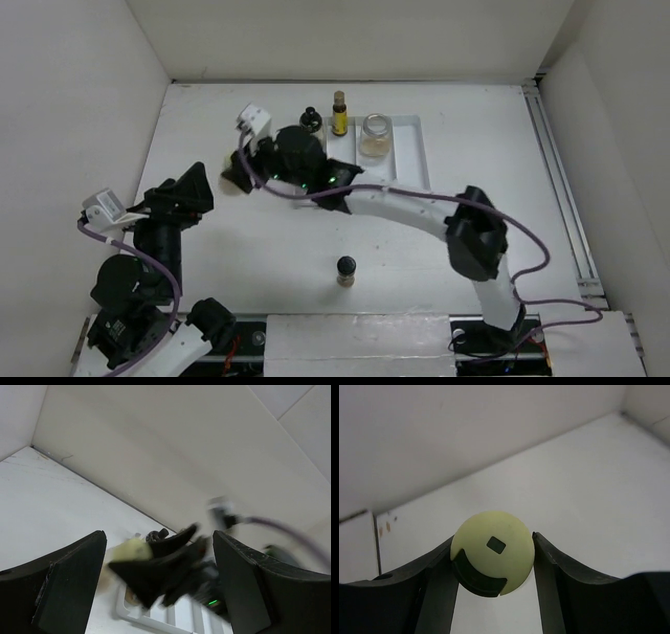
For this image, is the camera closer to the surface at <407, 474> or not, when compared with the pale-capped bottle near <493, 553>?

No

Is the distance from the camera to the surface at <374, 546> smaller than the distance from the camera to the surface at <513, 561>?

No

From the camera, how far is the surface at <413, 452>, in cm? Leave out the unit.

42.5

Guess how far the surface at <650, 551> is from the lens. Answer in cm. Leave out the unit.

34.1

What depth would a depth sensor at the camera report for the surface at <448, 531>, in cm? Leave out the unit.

41.7

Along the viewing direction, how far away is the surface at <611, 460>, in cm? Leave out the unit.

44.5

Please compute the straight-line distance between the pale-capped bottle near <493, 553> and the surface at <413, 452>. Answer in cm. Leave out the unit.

39.5

